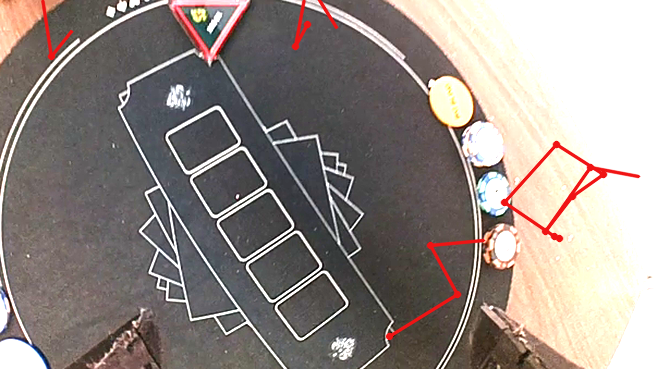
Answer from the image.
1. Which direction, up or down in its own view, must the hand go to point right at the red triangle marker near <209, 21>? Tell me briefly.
Up, in the camera frame.
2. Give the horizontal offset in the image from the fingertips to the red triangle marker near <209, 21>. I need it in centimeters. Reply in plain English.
8.5 cm left to line up with the red triangle marker near <209, 21>.
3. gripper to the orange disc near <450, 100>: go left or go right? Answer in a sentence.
The answer is right.
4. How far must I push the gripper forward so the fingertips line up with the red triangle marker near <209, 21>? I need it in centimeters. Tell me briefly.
About 22.8 cm along the axis.
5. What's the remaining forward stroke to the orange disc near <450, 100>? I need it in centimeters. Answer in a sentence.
I'd say 25.4 cm.
